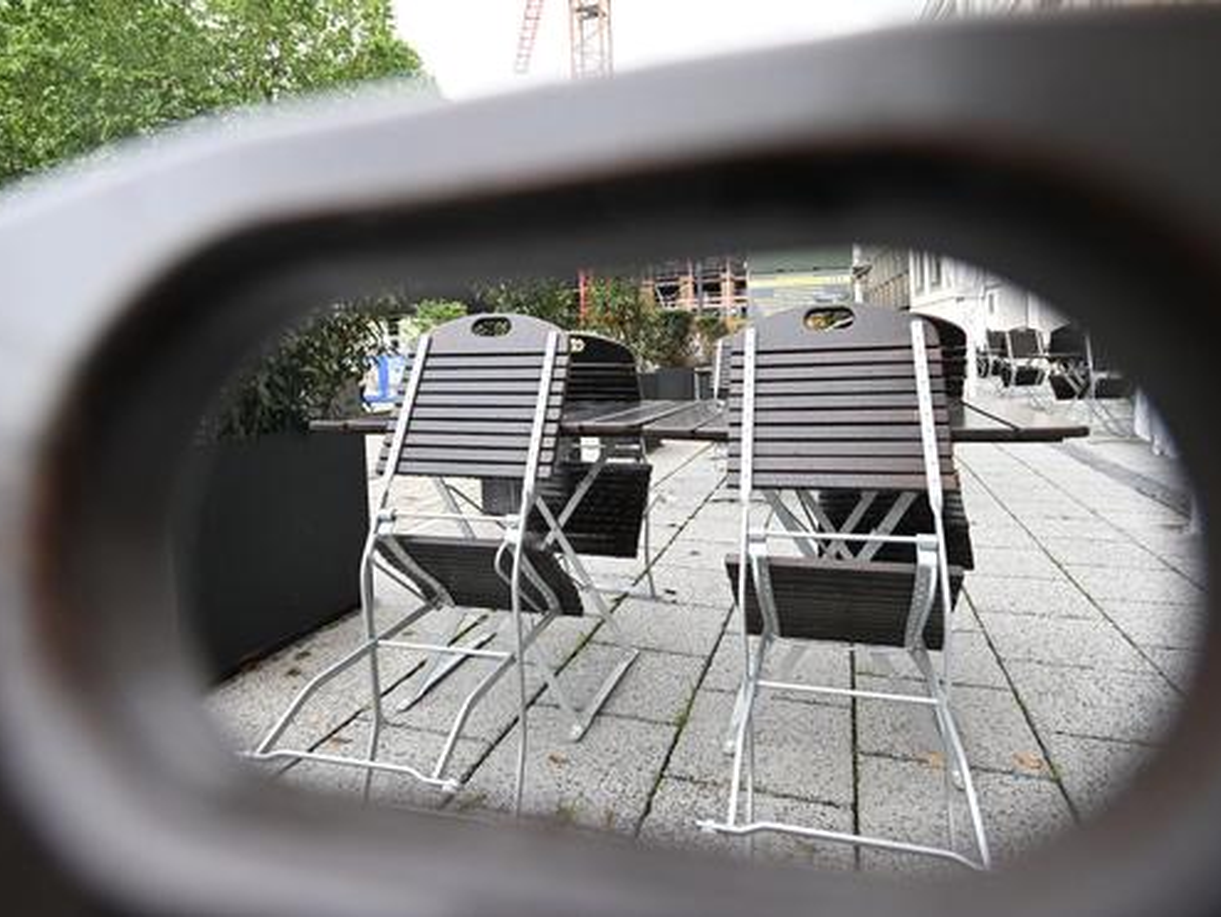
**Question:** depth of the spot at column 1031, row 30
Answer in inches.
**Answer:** 21.4in

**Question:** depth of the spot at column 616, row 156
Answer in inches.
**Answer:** 22.5in

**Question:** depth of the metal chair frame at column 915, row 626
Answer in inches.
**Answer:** 62.2in

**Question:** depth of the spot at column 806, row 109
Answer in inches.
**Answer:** 21.8in

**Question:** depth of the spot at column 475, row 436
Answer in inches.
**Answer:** 72.5in

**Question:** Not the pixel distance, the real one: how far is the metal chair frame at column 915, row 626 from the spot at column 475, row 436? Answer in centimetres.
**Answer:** 87.7cm

